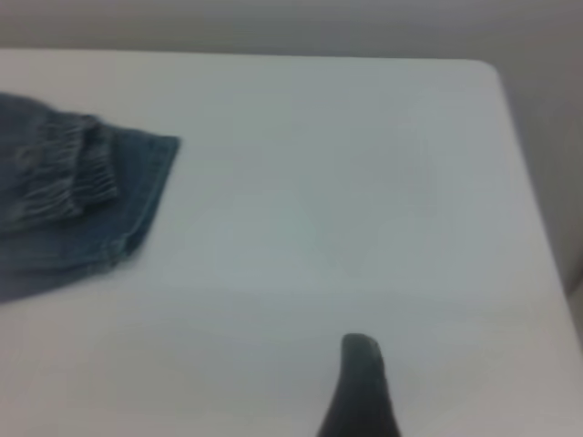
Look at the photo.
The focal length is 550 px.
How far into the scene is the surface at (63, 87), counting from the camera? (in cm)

70.3

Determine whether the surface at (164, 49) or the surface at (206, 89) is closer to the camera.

surface at (206, 89)

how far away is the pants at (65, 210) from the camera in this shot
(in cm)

50.8

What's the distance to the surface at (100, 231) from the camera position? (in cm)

52.0

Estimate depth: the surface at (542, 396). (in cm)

45.0

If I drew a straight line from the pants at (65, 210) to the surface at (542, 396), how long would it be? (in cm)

43.8

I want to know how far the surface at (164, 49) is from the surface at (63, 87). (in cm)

17.8

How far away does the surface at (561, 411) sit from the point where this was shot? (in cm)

44.2

